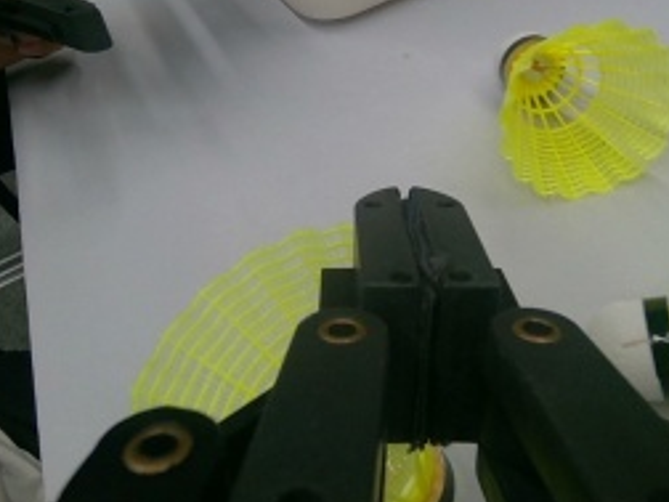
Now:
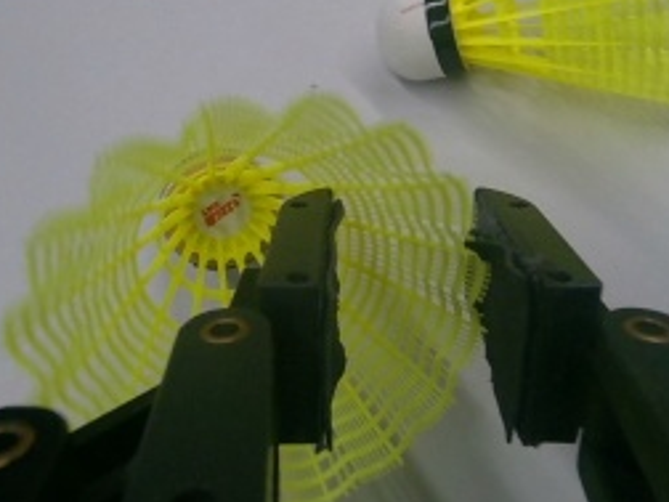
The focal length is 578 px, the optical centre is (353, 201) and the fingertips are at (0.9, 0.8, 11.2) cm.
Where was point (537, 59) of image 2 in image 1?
out of view
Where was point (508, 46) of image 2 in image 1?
out of view
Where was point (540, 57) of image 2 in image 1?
out of view
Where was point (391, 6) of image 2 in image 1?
[609, 335]
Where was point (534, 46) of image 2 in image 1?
out of view
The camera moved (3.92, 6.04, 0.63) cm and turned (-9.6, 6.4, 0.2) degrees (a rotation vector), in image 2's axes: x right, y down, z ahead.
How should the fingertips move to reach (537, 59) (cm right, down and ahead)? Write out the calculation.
Same point in image 1: out of view, so can't triangulate
Estimated depth ~ 14.2 cm
Right of the camera = (x - centre x) * depth / focal length = (537 - 353) * 14.2 / 578 = 4.5 cm
Down from the camera = (y - centre y) * depth / focal length = (59 - 201) * 14.2 / 578 = -3.5 cm
Offset = (right, down, depth) - fingertips = (4.5, -3.5, 14.2) - (0.9, 0.8, 11.2) = (3.6, -4.3, 3.0) cm
Would the fingertips close on that exact spot? no
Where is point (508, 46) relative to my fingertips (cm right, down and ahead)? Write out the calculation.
Same point in image 1: out of view, so can't triangulate
Estimated depth ~ 14.6 cm
Right of the camera = (x - centre x) * depth / focal length = (508 - 353) * 14.6 / 578 = 3.9 cm
Down from the camera = (y - centre y) * depth / focal length = (46 - 201) * 14.6 / 578 = -3.9 cm
Offset = (right, down, depth) - fingertips = (3.9, -3.9, 14.6) - (0.9, 0.8, 11.2) = (3.0, -4.7, 3.4) cm
Would the fingertips close on that exact spot? no
